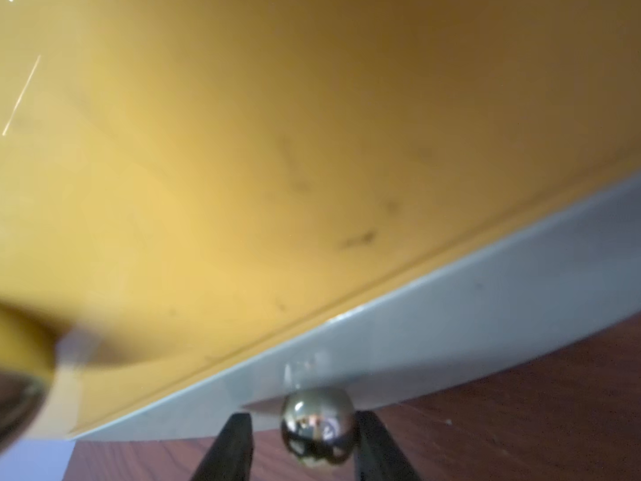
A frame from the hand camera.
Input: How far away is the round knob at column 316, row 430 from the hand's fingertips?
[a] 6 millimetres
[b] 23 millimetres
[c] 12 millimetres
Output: [b] 23 millimetres
